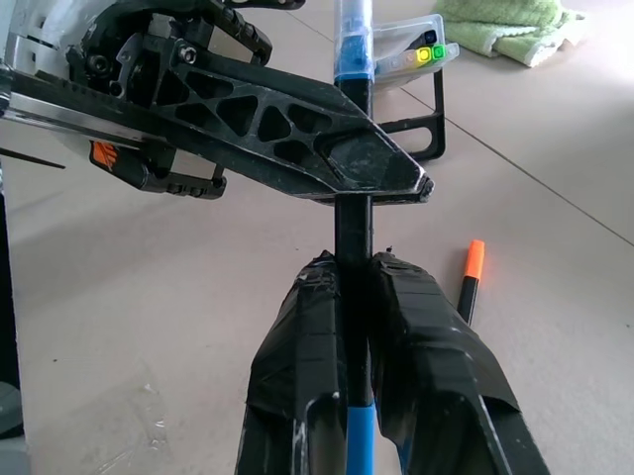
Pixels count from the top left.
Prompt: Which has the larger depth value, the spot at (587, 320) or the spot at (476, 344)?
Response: Probably the spot at (587, 320).

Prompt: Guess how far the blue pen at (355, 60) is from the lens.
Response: Close to 9.3 cm.

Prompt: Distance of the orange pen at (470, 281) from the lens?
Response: 23.7 cm from the camera.

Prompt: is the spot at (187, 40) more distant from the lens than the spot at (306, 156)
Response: yes

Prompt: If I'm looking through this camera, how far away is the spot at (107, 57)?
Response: Approximately 10.5 cm.

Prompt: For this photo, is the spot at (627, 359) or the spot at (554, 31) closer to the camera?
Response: The spot at (627, 359) is nearer the lens.

